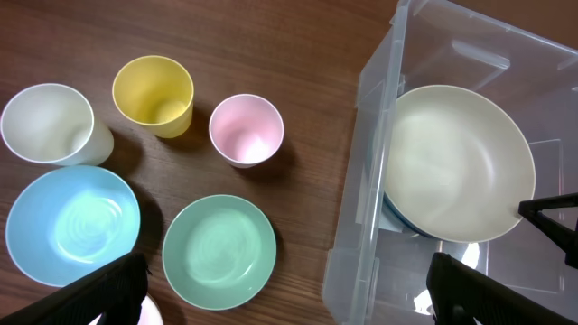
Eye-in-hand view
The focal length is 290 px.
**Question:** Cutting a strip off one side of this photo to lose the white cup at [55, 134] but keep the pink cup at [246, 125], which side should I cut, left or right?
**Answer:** left

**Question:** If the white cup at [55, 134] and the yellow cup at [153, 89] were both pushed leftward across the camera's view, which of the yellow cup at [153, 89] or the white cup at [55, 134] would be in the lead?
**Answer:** the white cup

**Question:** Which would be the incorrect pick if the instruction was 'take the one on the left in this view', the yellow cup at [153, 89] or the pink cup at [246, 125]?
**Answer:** the pink cup

